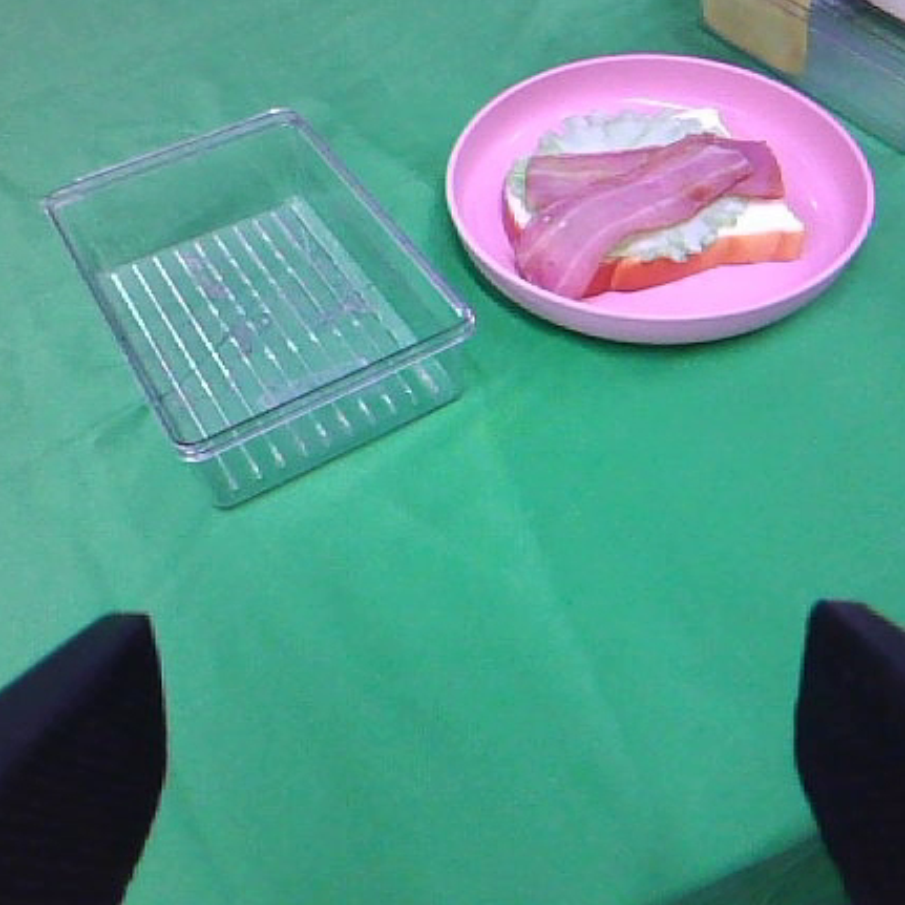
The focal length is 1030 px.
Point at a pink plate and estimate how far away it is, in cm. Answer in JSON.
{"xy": [828, 181], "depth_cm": 53.4}
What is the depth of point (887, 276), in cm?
51.3
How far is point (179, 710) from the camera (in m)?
0.38
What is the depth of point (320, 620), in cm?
40.0
